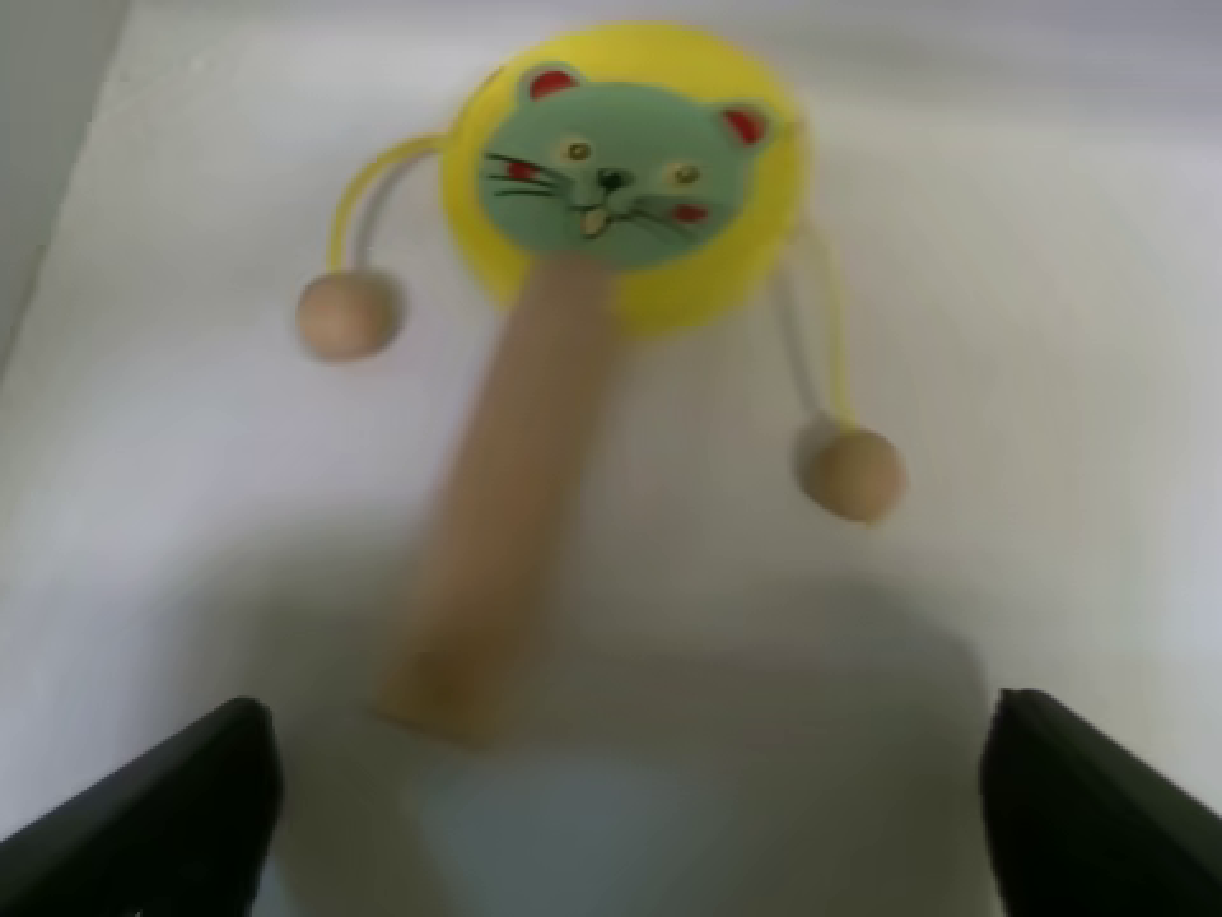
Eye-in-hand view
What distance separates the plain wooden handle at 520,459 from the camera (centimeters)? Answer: 11.4 cm
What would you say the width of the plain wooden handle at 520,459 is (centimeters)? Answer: 1.7 cm
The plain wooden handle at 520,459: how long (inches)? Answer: 2.7 in
